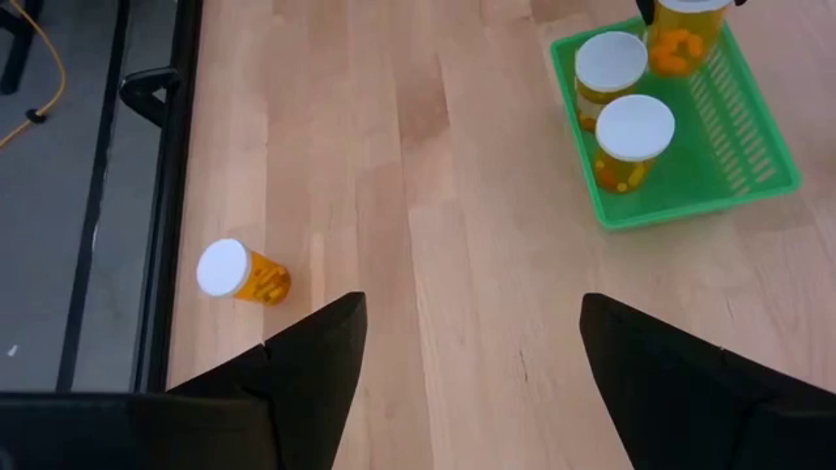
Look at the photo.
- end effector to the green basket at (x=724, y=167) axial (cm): 20.9
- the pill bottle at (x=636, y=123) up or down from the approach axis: up
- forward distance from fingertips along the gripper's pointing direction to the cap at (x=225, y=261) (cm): 19.9
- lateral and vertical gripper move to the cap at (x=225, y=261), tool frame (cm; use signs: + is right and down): (-16.1, 7.1)
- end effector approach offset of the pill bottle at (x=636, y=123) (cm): 18.3
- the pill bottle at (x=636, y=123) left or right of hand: right
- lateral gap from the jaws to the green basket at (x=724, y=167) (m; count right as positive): 0.210
